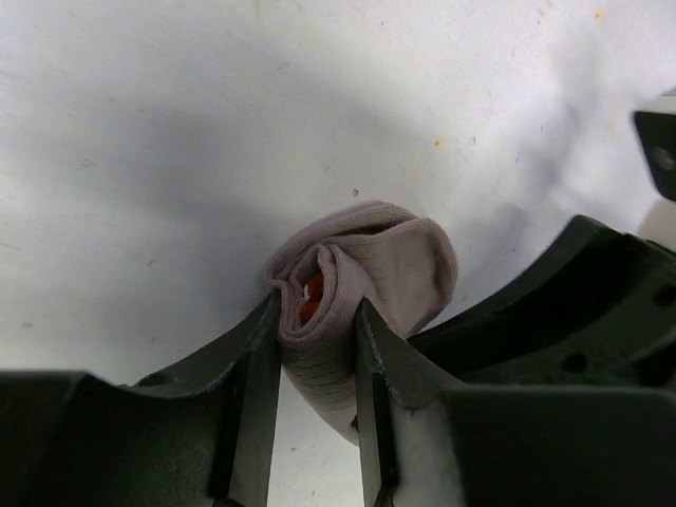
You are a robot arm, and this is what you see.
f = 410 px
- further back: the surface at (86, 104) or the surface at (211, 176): the surface at (211, 176)
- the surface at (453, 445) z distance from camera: 33 mm
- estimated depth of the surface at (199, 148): 120 mm
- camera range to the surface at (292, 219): 147 mm
